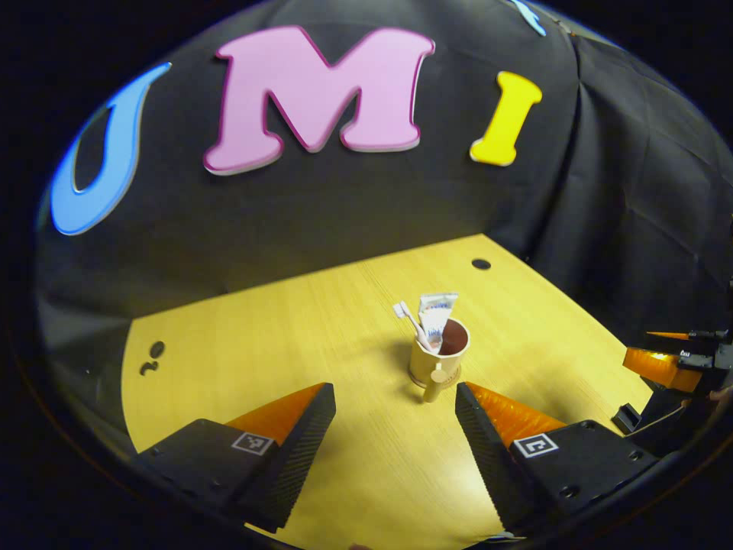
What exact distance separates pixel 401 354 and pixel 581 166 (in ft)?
2.54

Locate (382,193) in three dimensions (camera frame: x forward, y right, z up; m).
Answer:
(0.439, 0.028, 0.175)

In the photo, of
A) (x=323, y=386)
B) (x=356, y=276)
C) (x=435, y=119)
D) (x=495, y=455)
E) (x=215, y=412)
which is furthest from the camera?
(x=356, y=276)

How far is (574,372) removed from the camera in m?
0.28

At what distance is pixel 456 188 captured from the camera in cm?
48.9

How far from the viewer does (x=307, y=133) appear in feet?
0.97

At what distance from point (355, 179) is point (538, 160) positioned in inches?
20.94

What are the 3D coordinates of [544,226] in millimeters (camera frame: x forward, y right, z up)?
(651, 589, 194)

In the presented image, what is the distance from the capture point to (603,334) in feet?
1.02

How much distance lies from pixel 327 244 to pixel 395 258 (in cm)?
20.0

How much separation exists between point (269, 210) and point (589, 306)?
100.3cm

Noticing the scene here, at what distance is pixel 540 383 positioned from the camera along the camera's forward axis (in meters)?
0.29

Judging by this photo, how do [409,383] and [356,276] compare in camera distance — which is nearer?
[409,383]

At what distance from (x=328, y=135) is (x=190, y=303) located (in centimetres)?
49.7

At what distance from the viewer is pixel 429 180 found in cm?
44.8

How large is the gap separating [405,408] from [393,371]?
73 millimetres

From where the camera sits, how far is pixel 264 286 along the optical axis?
53.8 centimetres

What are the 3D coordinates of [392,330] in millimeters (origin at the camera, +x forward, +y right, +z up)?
(432, 46, -114)

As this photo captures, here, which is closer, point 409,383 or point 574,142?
point 409,383

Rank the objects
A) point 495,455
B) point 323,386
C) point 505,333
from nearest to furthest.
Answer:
point 495,455 → point 323,386 → point 505,333

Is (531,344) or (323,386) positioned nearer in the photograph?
(323,386)

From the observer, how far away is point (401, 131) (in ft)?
1.12

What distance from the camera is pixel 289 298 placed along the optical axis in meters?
0.51
